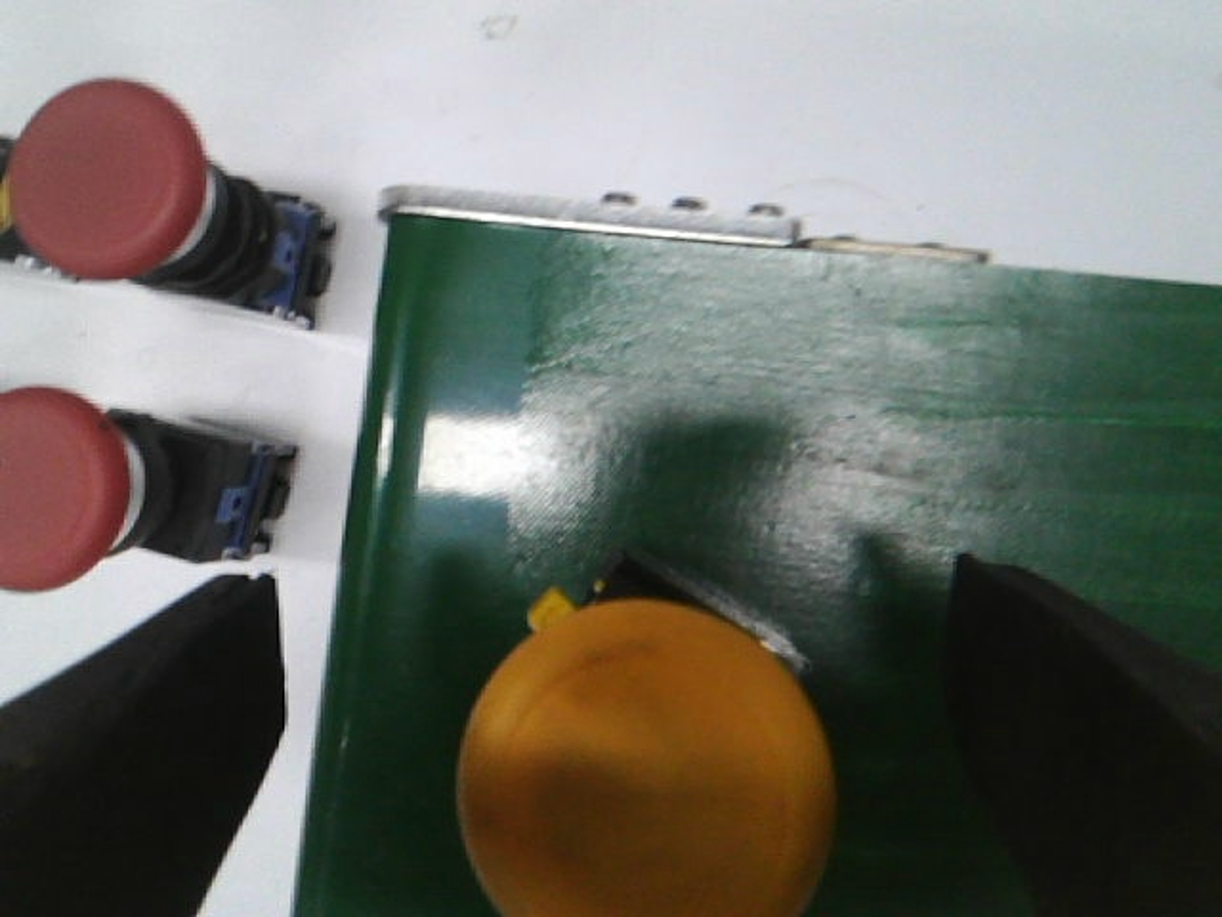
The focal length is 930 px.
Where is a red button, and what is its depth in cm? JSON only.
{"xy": [107, 167], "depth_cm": 17.7}
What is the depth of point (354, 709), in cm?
17.3
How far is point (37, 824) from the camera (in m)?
0.062
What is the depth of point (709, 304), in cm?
16.9
